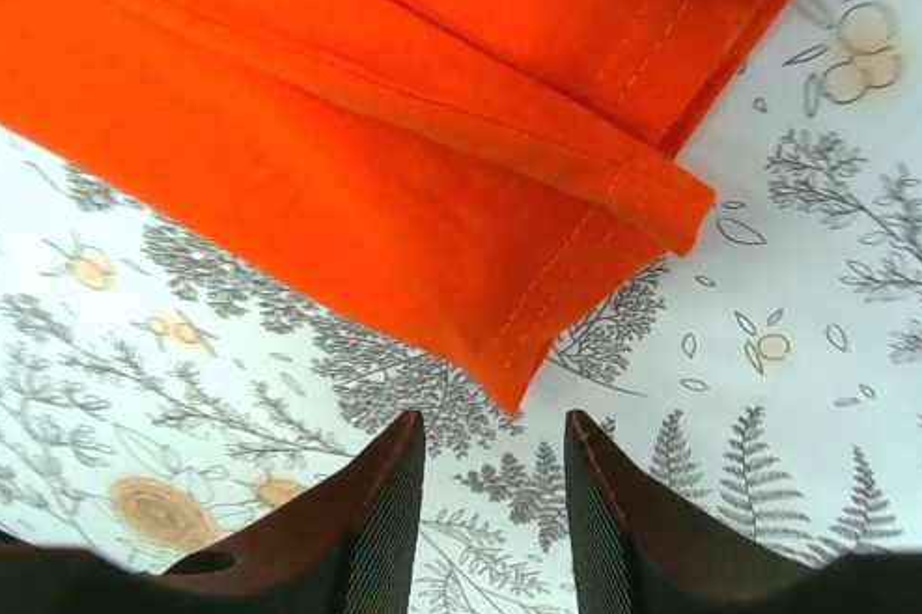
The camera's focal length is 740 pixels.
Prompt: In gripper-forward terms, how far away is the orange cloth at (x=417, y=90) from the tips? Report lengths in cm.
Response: 4.4 centimeters.

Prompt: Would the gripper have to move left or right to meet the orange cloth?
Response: Left.

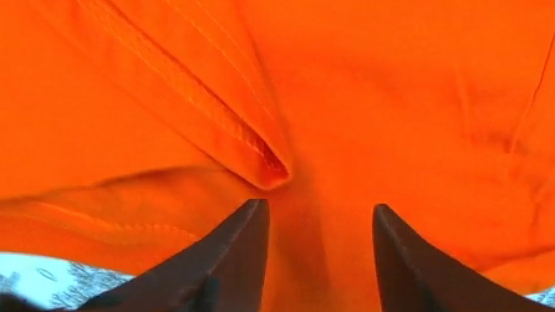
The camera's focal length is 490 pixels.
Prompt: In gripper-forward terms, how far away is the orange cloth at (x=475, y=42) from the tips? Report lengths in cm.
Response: 6.9 centimeters.

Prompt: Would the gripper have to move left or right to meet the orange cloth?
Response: Right.

